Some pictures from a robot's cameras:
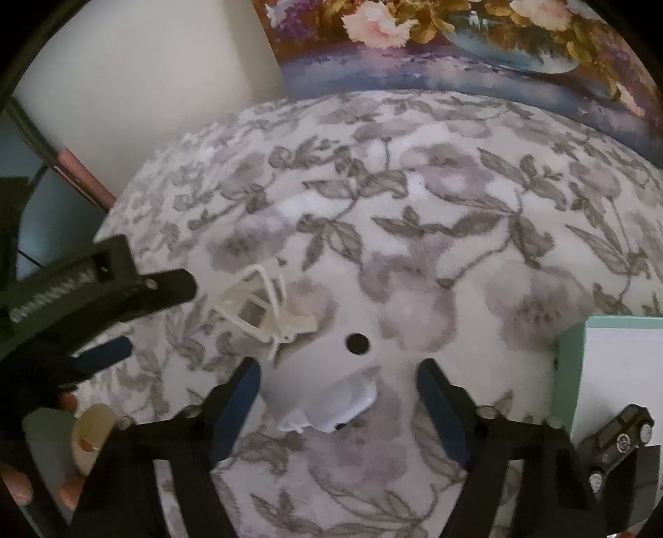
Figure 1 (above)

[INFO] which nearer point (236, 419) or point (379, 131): point (236, 419)
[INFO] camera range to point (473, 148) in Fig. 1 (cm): 16.5
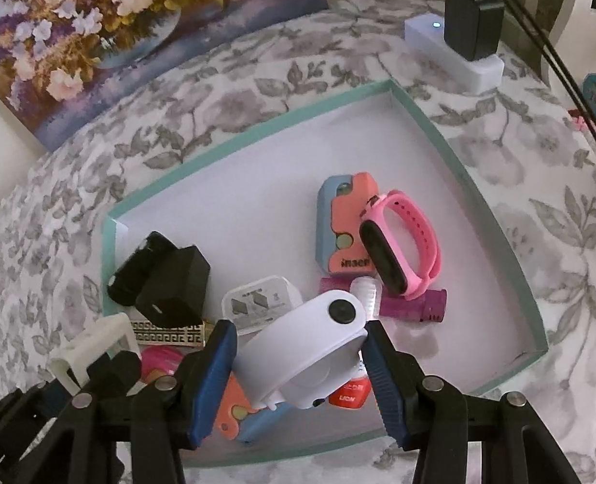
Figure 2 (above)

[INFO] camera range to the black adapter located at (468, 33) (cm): 17.8
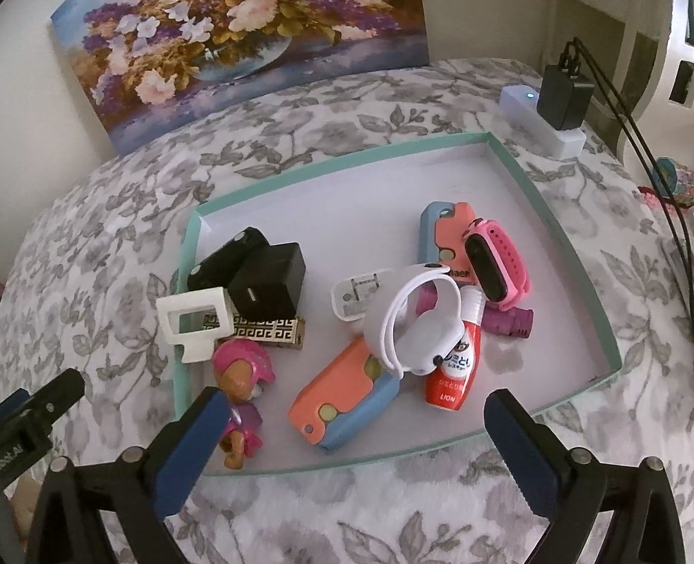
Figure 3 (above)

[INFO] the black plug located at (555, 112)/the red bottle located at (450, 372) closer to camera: red bottle
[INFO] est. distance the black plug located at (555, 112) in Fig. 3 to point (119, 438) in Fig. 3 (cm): 53.1
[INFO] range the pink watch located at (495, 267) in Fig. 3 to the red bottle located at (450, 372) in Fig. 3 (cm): 6.8
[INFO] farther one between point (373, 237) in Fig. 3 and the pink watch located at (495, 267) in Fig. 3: point (373, 237) in Fig. 3
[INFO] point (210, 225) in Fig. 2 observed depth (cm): 23.8
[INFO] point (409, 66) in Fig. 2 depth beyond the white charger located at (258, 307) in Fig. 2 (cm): 9.4
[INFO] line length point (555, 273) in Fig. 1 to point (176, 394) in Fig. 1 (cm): 27.5
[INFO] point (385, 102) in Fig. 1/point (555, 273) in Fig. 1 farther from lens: point (385, 102) in Fig. 1
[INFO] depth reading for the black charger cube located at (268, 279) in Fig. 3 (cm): 18.9
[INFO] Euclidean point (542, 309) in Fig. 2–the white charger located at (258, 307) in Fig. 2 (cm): 18.8
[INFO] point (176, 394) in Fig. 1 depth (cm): 15.8
